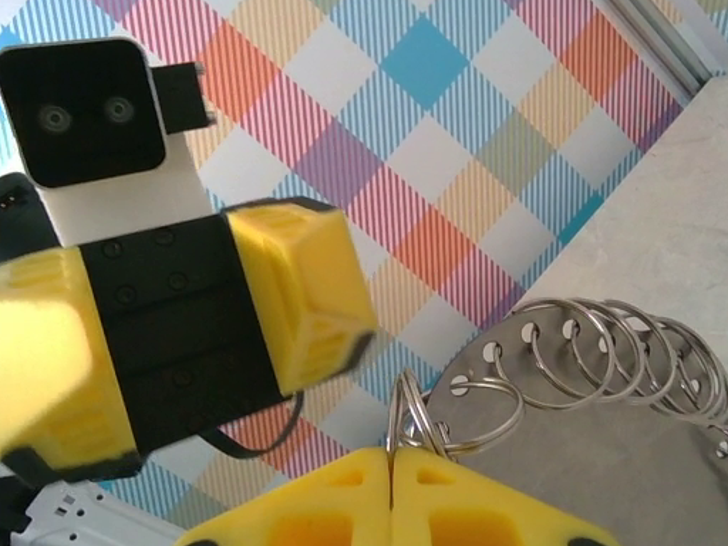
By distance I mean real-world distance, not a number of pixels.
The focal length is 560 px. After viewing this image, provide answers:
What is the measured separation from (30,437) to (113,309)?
0.07 m

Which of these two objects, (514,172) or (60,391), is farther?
(514,172)

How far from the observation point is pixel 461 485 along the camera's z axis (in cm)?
7.6

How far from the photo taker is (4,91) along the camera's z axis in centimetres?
16.4

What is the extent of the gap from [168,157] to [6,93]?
1.89 inches

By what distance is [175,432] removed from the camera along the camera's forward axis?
0.17 metres

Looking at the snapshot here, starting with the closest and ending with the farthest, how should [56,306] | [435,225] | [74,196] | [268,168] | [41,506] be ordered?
[56,306]
[74,196]
[41,506]
[268,168]
[435,225]

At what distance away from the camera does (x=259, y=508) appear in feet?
0.24

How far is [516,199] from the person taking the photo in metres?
0.78

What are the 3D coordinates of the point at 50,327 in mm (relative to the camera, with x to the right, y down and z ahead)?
(-59, 10, 106)

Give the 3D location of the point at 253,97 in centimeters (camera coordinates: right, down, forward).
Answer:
(-13.8, -22.1, 70.3)

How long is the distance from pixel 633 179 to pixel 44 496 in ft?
2.38

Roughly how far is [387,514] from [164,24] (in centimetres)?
72.7

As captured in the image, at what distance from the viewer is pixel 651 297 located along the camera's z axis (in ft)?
1.78

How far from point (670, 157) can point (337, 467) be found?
730 millimetres

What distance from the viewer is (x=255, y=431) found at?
31.48 inches

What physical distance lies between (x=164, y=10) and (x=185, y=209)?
1.916 ft

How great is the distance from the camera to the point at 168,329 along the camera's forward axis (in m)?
0.18

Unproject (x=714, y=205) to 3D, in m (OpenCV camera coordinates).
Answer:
(0.359, -0.069, 0.556)

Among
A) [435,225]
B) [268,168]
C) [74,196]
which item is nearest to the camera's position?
[74,196]

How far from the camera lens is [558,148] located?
77.5cm

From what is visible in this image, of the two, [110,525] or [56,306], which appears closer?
[56,306]

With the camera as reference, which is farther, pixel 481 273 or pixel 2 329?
pixel 481 273
